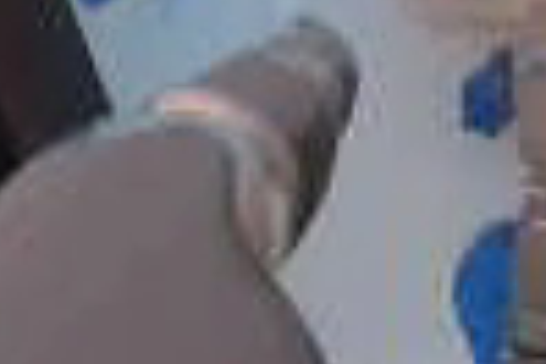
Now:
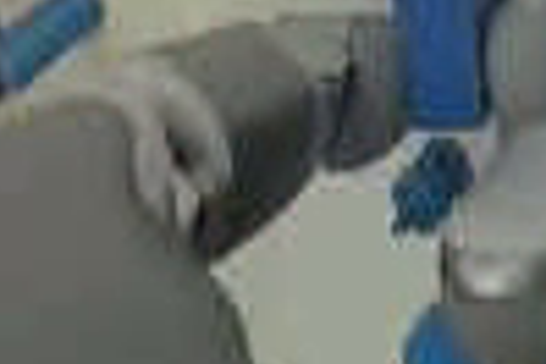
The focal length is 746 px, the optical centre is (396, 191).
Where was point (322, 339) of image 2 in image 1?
[362, 293]
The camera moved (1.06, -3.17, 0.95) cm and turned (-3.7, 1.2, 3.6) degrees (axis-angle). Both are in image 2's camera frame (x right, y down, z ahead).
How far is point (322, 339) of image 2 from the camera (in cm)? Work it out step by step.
Same point in image 1: (362, 293)
Lens distortion: too large to triangulate
Depth by eye ~ 28.8 cm
